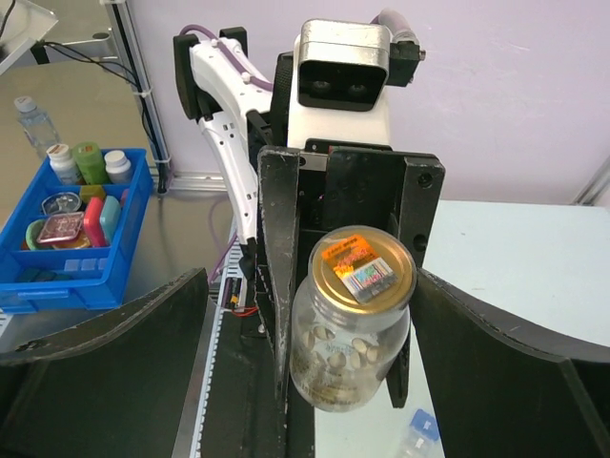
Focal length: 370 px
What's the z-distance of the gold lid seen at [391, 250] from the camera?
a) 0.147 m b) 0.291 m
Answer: a
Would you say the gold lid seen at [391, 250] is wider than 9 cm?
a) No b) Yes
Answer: a
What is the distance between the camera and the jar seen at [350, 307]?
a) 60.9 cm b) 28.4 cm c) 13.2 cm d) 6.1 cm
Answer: c
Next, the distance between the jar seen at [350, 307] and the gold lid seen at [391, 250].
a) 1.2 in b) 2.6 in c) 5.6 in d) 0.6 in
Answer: a
